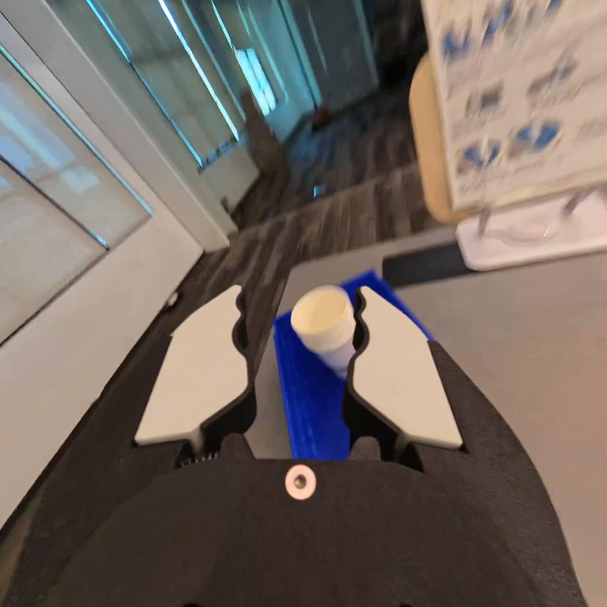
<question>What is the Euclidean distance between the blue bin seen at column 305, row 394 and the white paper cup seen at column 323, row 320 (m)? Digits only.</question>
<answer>0.158</answer>
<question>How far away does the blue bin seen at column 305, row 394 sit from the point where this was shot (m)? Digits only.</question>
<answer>0.440</answer>
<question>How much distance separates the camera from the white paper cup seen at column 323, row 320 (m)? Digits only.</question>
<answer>0.360</answer>
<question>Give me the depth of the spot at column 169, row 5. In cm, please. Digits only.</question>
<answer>386.5</answer>
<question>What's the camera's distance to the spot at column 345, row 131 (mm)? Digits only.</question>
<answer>4687</answer>
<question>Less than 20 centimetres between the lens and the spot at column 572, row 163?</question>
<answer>No.</answer>
